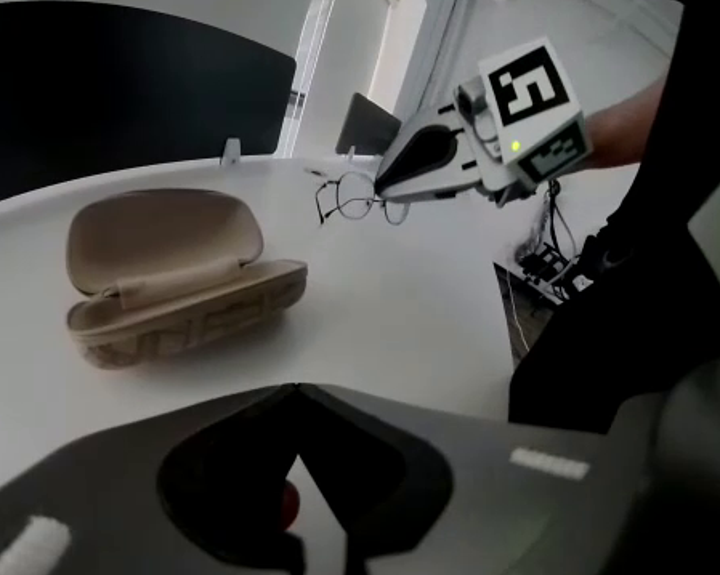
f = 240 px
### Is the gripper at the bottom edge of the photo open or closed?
Closed, with its tips together.

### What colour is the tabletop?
White.

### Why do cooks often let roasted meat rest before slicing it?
Resting helps the meat keep more of its juices when it is cut.

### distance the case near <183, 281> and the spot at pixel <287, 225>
The distance is about 199 millimetres.

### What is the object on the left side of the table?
It is an open eyeglasses case.

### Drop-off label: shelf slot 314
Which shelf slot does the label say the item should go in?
Slot 314.

